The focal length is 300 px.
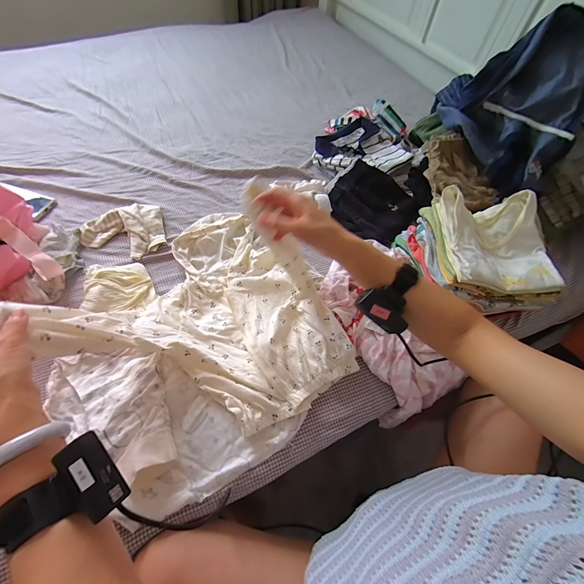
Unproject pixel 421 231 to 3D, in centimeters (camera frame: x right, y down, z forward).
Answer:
(27.9, -13.1, 63.8)

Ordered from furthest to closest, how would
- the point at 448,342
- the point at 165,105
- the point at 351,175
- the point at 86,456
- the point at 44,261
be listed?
the point at 165,105
the point at 351,175
the point at 44,261
the point at 448,342
the point at 86,456

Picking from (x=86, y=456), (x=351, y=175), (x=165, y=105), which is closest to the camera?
(x=86, y=456)

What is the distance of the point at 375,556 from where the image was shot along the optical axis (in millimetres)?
341

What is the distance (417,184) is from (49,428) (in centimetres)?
82.1

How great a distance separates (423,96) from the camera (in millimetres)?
1016

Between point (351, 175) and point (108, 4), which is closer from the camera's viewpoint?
point (351, 175)

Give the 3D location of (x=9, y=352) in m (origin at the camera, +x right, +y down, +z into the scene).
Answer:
(-0.292, 0.063, 0.307)

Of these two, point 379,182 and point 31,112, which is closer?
point 379,182

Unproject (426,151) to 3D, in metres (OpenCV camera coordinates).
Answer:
(0.335, -0.351, 0.740)

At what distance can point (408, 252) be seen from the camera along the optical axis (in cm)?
65.8

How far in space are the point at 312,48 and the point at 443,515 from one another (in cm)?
152.9

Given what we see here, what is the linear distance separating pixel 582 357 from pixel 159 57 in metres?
1.65

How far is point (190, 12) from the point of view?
1.72 m

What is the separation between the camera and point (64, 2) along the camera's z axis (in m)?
1.65

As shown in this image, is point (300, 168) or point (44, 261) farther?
point (300, 168)

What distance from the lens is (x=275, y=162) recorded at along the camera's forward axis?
0.86 m

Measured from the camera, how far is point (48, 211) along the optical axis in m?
0.72

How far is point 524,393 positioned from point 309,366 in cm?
31.2

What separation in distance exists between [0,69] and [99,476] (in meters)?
1.45

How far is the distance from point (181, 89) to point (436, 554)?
4.315 feet

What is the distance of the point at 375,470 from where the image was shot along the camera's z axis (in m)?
0.85

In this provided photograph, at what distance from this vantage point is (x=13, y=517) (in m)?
0.24
